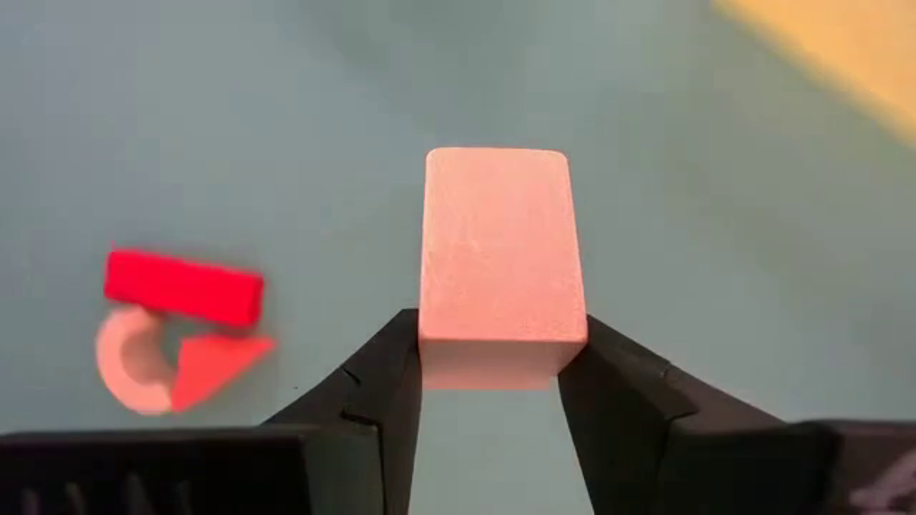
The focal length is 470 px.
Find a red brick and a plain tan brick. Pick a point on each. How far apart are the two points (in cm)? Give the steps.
Red brick: at (183, 283), depth ≈ 26.6 cm
Plain tan brick: at (501, 243), depth ≈ 8.7 cm
Offset in the image plane ≈ 16.5 cm
Depth offset = 26.6 - 8.7 = 17.9 cm
Total distance = sqrt(offset in the image plane^2 + depth offset^2) = sqrt(16.5^2 + 17.9^2) = 24.3 cm
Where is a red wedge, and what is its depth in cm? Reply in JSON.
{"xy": [216, 359], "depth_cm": 25.2}
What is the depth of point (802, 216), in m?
0.223
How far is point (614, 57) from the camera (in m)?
0.233
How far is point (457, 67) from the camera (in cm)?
24.6
